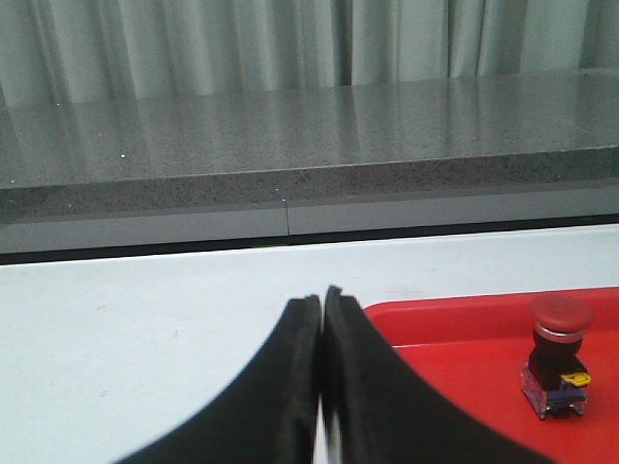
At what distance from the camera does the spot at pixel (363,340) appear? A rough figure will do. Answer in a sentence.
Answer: The spot at pixel (363,340) sits about 10 centimetres away.
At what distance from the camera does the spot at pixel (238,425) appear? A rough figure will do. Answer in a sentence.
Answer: The spot at pixel (238,425) sits about 7 centimetres away.
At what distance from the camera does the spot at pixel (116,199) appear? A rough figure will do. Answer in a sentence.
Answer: The spot at pixel (116,199) sits about 62 centimetres away.
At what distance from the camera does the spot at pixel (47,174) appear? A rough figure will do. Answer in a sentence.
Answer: The spot at pixel (47,174) sits about 66 centimetres away.
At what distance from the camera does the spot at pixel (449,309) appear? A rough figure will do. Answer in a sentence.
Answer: The spot at pixel (449,309) sits about 43 centimetres away.
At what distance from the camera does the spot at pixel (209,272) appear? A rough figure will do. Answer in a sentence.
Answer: The spot at pixel (209,272) sits about 60 centimetres away.
